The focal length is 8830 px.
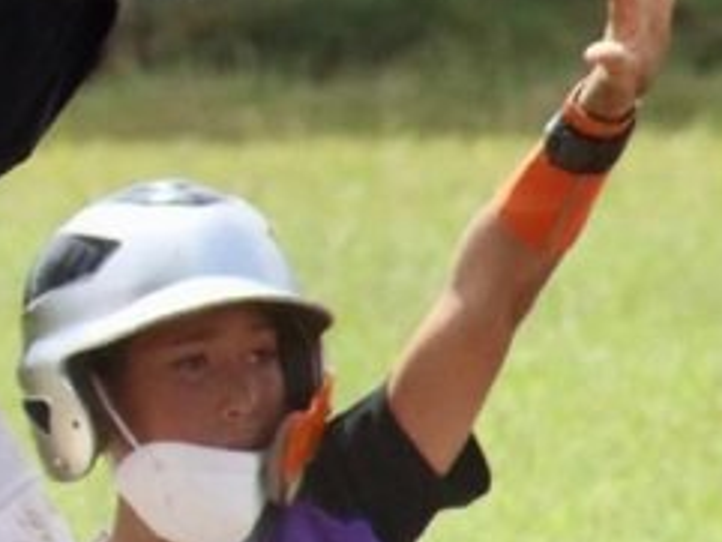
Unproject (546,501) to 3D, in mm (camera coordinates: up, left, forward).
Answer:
(-477, -384, 18265)

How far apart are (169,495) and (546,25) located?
2750cm

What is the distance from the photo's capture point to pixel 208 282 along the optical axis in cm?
927

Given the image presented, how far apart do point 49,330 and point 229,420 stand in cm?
23

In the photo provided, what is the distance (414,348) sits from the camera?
9544 millimetres

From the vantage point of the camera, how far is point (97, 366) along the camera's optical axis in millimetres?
9487

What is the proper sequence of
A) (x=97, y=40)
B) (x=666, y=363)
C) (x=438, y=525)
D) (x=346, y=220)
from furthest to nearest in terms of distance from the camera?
(x=346, y=220) > (x=666, y=363) > (x=438, y=525) > (x=97, y=40)

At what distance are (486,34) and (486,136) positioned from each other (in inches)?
225

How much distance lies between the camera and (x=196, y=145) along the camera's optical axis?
3066cm

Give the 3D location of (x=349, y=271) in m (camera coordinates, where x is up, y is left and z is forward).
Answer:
(0.00, 0.03, 24.62)

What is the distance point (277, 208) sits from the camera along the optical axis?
89.0 ft

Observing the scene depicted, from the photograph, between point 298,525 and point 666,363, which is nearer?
point 298,525

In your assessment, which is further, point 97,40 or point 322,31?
point 322,31

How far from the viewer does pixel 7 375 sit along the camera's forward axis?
822 inches

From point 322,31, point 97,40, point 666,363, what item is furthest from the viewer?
point 322,31

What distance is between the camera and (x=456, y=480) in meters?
9.65

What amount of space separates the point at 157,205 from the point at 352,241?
16.3 metres

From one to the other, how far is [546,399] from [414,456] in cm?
1131

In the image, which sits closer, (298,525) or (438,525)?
(298,525)

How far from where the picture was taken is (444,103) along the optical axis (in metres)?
33.3

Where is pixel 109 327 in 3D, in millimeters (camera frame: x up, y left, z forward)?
(-60, 265, 9309)

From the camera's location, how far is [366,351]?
21743mm

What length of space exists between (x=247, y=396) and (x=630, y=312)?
14.0 m
